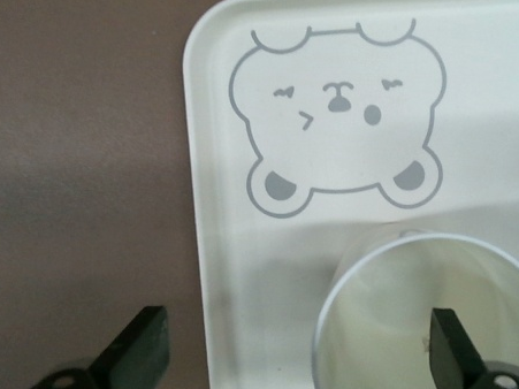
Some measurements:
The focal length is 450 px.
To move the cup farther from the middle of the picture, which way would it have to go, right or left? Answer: right
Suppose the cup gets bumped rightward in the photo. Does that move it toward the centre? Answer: no
